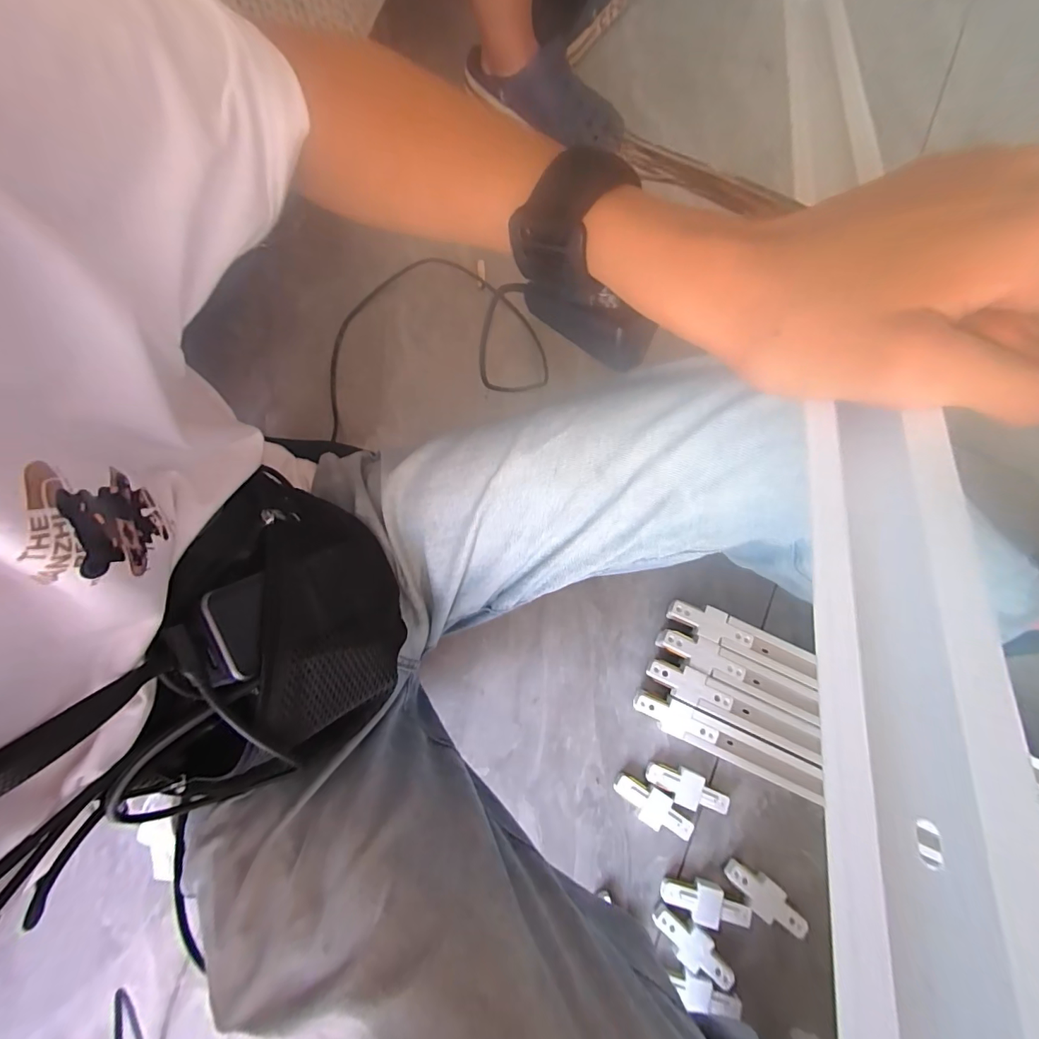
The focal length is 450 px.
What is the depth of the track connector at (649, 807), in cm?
48.6
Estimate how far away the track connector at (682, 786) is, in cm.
49.2
